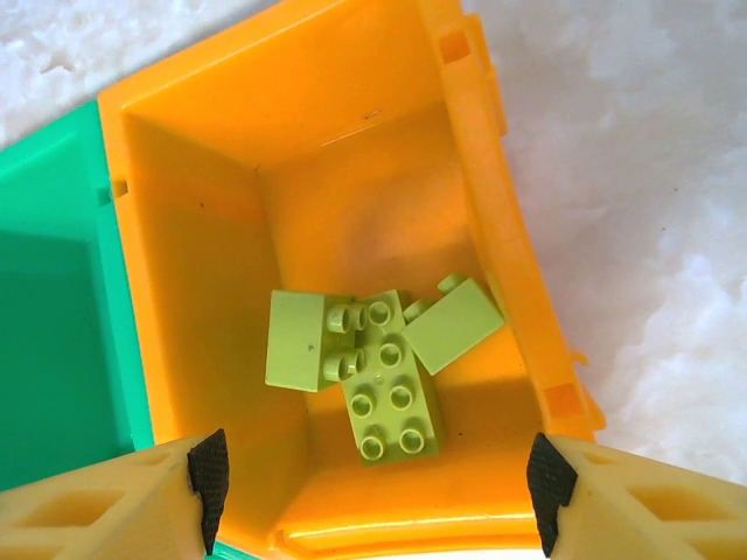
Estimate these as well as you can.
Input: will need to grip the small lime green brick @ [447, 327], how wide is it
In millimeters, please.
Output: 19 millimeters
Input: Along whichever side is longest, how long is the small lime green brick @ [447, 327] in millimeters?
Output: 31 millimeters
Input: If I'm looking through this camera, how far away is the small lime green brick @ [447, 327] in millimeters?
Output: 155 millimeters
